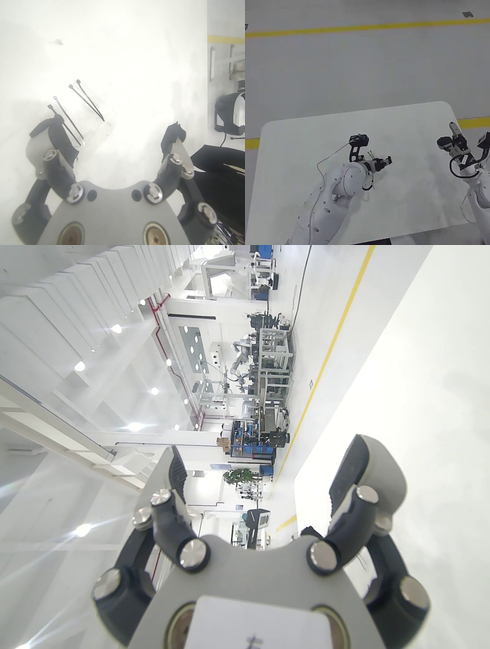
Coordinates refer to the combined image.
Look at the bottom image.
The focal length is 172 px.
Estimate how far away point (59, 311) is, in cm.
286.9
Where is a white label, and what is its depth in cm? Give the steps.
Position in the image: (260, 617)
Opposite edges: (190, 622), (329, 622)
Apparent size = 329 - 190 = 139 px
Actual size ≈ 3.5 cm
Distance = focal length * actual size / apparent size = 172 * 3.5 / 139 = 4.3 cm
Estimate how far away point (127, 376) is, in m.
5.162
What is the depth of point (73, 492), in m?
4.082
